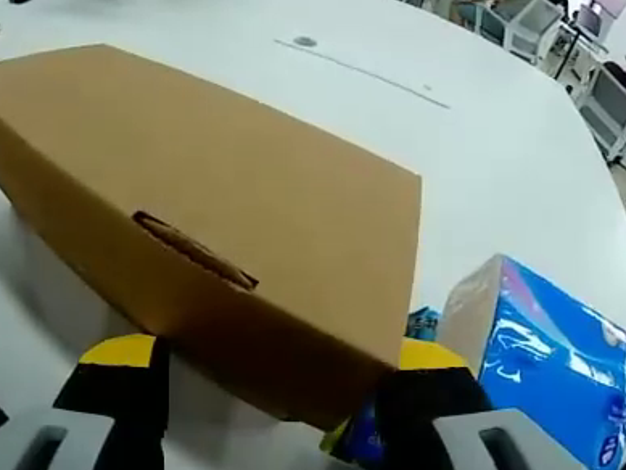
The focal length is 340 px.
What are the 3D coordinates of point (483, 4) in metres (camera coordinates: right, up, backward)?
(1.407, 1.666, -1.920)

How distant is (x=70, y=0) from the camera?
0.49 m

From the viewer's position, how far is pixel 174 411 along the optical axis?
0.18 m

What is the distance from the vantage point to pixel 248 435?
18.3cm

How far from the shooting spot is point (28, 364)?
0.16 meters

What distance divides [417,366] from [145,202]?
0.310ft

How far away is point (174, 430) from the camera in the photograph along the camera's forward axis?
6.77 inches

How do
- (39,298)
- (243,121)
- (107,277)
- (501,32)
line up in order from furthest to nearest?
(501,32) > (39,298) > (243,121) > (107,277)

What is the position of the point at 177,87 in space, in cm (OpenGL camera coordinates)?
(-7.3, 8.0, -16.3)

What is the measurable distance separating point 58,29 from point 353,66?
0.54m

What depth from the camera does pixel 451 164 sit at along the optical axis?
1.241 ft

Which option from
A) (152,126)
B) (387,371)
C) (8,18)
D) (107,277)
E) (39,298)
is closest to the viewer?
(387,371)

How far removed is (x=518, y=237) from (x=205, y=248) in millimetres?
364

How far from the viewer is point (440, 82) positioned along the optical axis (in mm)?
510

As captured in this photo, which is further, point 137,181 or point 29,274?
point 29,274

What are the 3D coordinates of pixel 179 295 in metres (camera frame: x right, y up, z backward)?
(-0.037, -0.018, -0.089)

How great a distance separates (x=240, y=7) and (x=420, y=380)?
690 mm

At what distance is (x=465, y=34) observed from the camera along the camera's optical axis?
0.78 m

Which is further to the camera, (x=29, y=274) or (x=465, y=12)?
(x=465, y=12)

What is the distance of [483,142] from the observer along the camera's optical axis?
1.412ft

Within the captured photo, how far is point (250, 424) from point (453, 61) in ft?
2.31

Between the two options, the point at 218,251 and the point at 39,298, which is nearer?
the point at 218,251

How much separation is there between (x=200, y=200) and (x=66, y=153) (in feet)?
0.18
